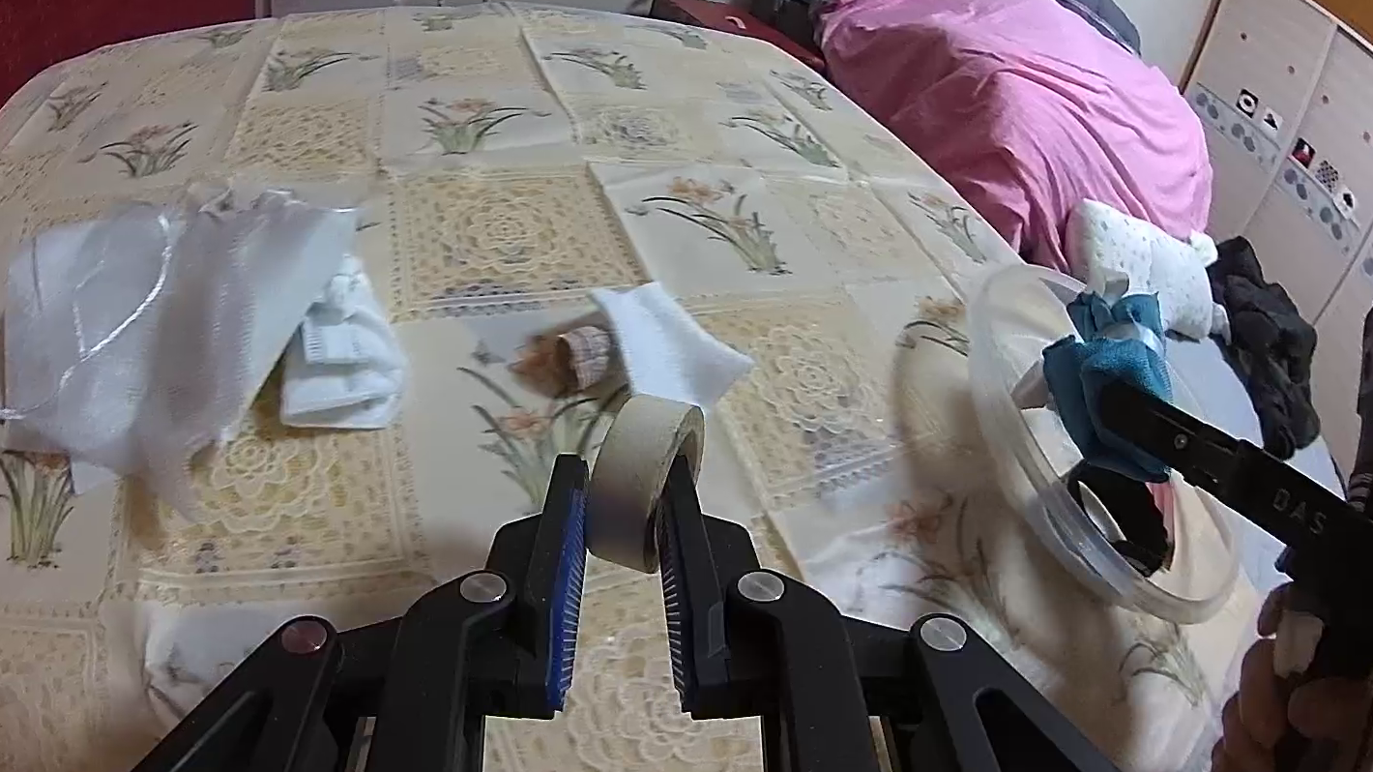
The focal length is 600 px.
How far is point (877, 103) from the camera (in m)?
1.19
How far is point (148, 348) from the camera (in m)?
0.14
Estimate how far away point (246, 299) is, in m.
0.15
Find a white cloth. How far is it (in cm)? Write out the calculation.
Location: (673, 360)
Endpoints: (592, 293), (719, 397)
Size in the image = √((719 − 592)² + (397 − 293)²) = 164 px
Real size ≈ 5.9 cm
Depth = focal length × real size / size in the image = 600 × 5.9 / 164 = 21.6 cm
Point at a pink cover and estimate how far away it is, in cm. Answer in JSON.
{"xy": [1038, 115], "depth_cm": 89.9}
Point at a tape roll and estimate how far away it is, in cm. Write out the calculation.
Location: (652, 430)
Endpoints: (611, 560), (671, 400)
Size in the image = √((671 − 611)² + (560 − 400)²) = 171 px
Real size ≈ 3.5 cm
Depth = focal length × real size / size in the image = 600 × 3.5 / 171 = 12.3 cm
